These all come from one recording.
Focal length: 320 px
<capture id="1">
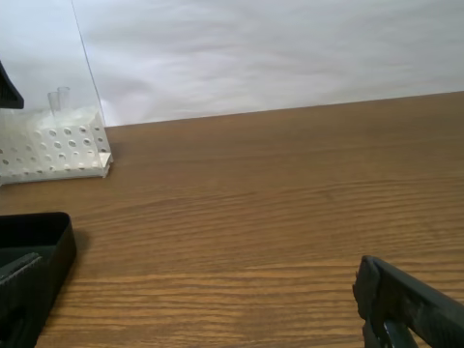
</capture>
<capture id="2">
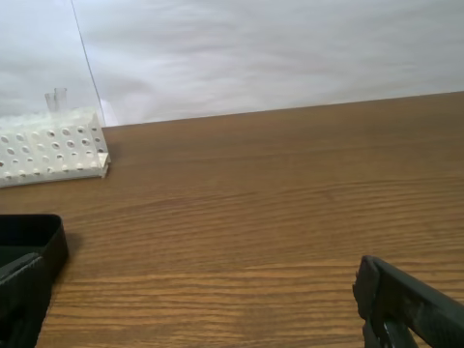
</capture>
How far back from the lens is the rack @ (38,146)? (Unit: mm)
428 millimeters
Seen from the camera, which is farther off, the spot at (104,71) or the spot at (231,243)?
The spot at (104,71)
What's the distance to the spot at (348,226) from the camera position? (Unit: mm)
352 millimeters
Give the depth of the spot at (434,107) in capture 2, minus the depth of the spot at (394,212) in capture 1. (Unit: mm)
226 millimeters
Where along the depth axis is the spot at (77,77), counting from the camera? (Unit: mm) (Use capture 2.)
562 millimeters
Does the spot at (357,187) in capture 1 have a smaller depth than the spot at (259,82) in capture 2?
Yes
